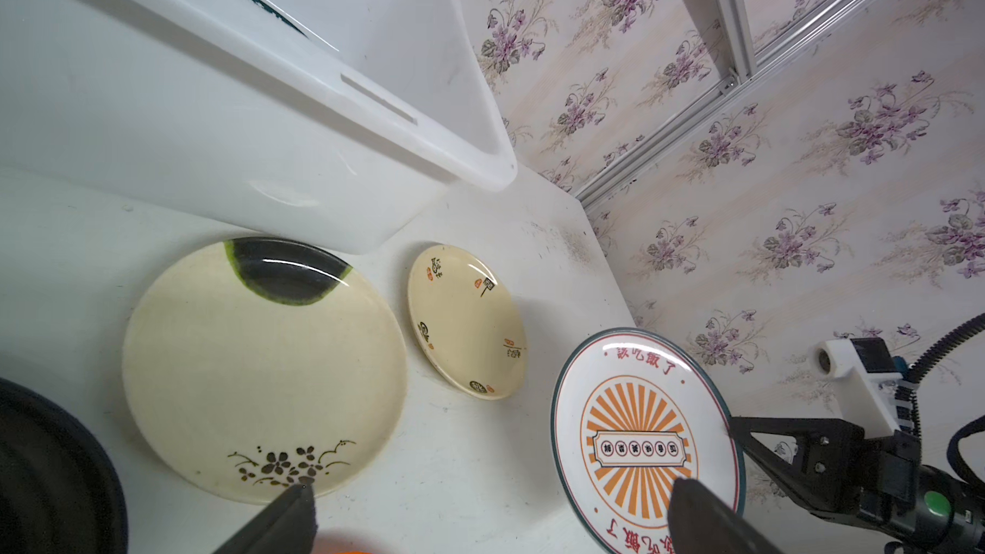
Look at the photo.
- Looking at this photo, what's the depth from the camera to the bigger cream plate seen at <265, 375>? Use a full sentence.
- The bigger cream plate seen at <265, 375> lies at roughly 21.3 cm from the camera.
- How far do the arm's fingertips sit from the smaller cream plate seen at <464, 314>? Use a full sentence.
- The smaller cream plate seen at <464, 314> sits 27.8 cm from the gripper's fingertips.
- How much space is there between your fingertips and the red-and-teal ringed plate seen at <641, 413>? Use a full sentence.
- The gap between the jaw tips and the red-and-teal ringed plate seen at <641, 413> is about 26.6 cm.
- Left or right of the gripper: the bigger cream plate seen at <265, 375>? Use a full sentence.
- In the photo, the bigger cream plate seen at <265, 375> is found to the left of the gripper.
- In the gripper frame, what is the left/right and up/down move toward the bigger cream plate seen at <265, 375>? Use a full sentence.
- The alignment correction needed for the bigger cream plate seen at <265, 375> in the gripper frame is 13.2 cm left and 4.8 cm down.
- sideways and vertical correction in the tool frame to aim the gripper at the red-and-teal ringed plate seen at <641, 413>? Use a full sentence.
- In the end effector's frame, pointing the fingers straight at the red-and-teal ringed plate seen at <641, 413> calls for a shift of 13.1 cm right and 14.5 cm down.
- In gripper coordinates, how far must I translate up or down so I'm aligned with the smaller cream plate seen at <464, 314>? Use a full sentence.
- The up/down offset of the smaller cream plate seen at <464, 314> from the tool axis, in gripper coordinates, is 9.6 cm down.
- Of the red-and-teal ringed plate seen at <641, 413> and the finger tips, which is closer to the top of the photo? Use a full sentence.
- The red-and-teal ringed plate seen at <641, 413> is closer to the top edge than the finger tips.
